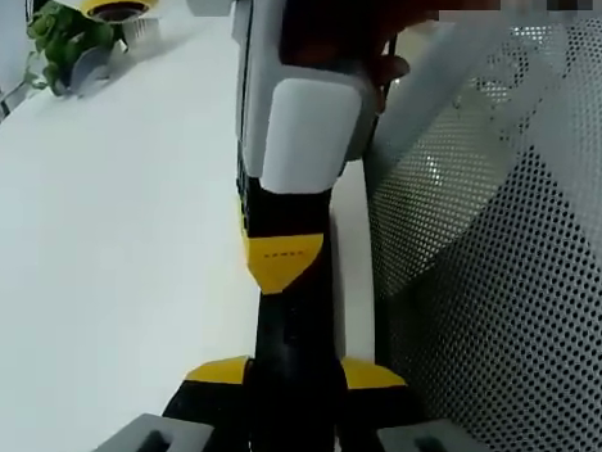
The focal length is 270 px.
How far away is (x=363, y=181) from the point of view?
0.665 ft

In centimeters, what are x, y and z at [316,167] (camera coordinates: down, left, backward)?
(-1.5, -0.4, -6.9)

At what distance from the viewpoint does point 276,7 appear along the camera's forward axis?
43 millimetres

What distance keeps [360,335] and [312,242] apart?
70 mm

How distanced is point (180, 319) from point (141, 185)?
124 mm

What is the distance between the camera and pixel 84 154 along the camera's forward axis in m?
0.229

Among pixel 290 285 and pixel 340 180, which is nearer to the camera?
pixel 290 285

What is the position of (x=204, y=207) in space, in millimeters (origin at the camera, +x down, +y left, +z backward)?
(-13, 68, -183)

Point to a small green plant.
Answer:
(64, 37)

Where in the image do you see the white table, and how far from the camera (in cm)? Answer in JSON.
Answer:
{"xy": [90, 267], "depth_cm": 15.1}

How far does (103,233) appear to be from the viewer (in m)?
0.169

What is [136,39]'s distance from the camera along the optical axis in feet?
1.341

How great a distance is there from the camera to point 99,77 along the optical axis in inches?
14.28

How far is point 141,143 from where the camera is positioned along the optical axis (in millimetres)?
232

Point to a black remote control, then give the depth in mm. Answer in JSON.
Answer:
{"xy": [290, 407], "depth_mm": 91}

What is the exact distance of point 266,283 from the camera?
0.114 metres

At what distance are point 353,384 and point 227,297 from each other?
0.285ft

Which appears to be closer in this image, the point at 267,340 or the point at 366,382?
the point at 366,382

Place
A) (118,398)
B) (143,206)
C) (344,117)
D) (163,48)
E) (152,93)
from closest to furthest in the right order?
(344,117), (118,398), (143,206), (152,93), (163,48)

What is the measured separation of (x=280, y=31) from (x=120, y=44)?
2.122ft
